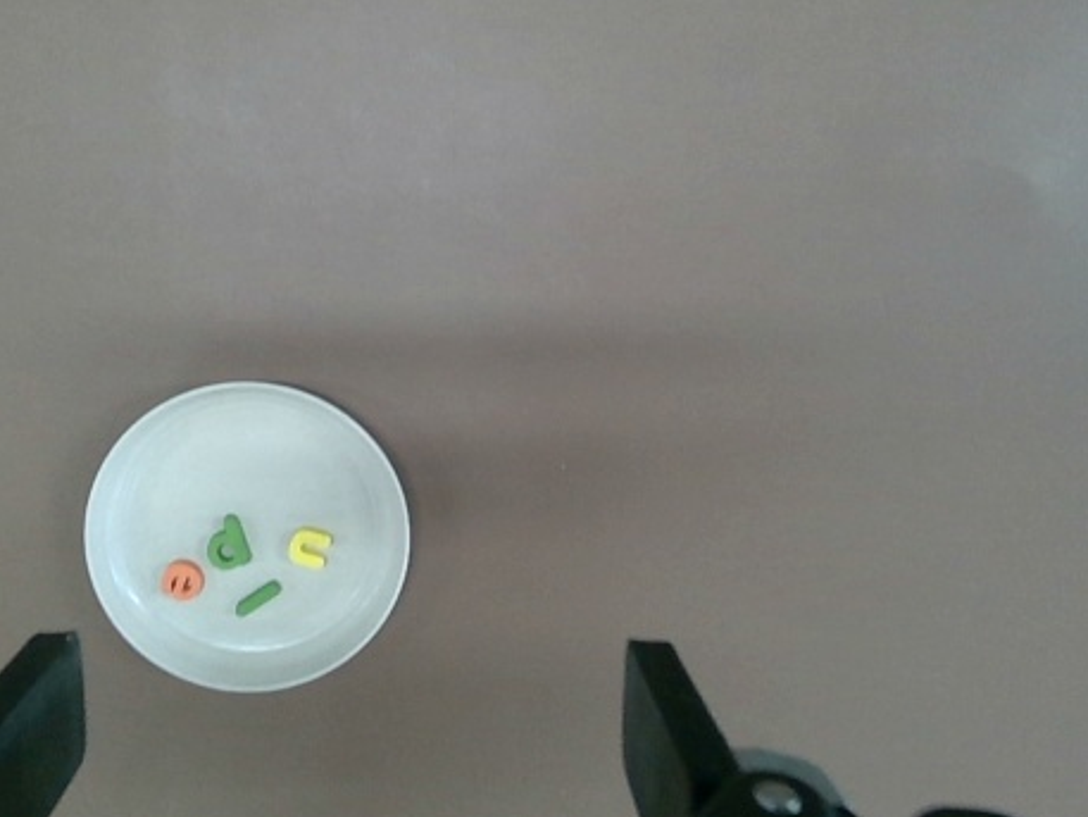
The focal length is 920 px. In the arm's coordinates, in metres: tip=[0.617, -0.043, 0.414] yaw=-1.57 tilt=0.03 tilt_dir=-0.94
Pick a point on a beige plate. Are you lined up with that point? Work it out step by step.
Beige plate: pixel (191, 460)
Where the gripper would land: (381, 354)
Gap right in the image ~ -0.120 m
Gap up in the image ~ -0.065 m
Image right, in the arm's axes = (cos(yaw), sin(yaw)) = (cos(-1.57), sin(-1.57)) = (0.001, -1.000)
Image up, in the arm's axes = (-sin(yaw), cos(yaw)) = (1.000, 0.001)
Move = gap right * image right + gap up * image up = -0.120 * (0.001, -1.000) + (-0.065) * (1.000, 0.001) = (-0.065, 0.120) m
Goal = tip + move = (0.617, -0.043) + (-0.065, 0.120) = (0.552, 0.077) m
Length of the move = sqrt((-0.065)**2 + 0.120**2) = 0.136 m
Lined up (within 0.02 m)? 0.136 >= 0.02, so no
